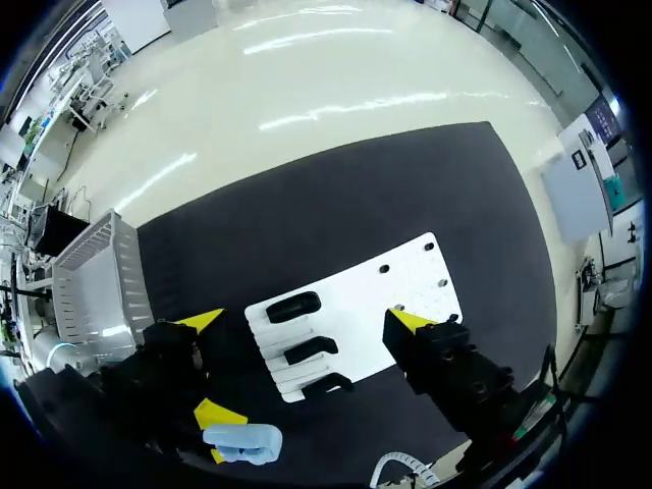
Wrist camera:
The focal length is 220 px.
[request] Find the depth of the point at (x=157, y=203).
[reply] 31.8 centimetres
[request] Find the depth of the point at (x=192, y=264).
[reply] 29.3 centimetres
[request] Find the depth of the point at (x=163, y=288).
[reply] 28.3 centimetres
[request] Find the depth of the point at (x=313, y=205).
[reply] 31.1 centimetres
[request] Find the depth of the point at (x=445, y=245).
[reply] 29.6 centimetres
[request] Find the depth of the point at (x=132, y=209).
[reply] 31.6 centimetres
